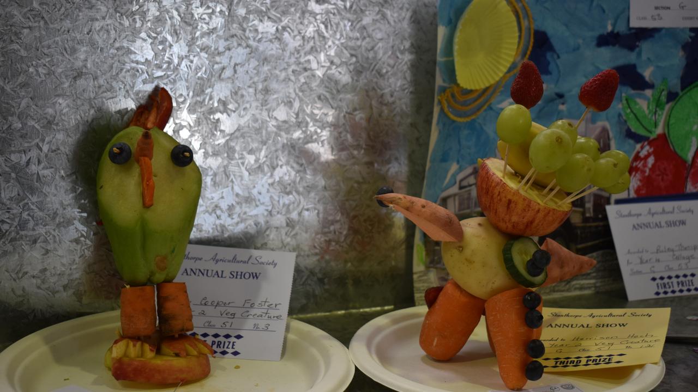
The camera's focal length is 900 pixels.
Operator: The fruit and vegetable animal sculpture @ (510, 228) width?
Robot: Around 0.157 m across.
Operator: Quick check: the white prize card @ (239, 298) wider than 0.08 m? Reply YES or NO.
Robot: YES.
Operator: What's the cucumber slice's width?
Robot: I'd estimate 0.036 m.
